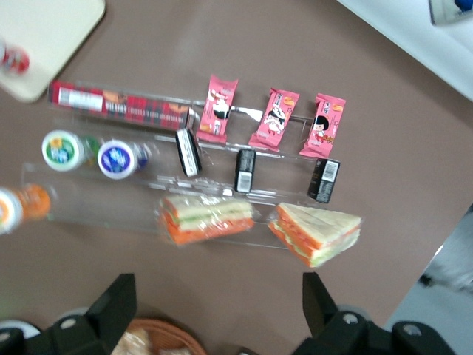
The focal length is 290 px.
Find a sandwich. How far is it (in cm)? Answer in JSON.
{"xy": [315, 234], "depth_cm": 37.4}
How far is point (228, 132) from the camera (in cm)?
60.1
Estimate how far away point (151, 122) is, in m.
0.48
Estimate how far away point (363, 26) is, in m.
0.60
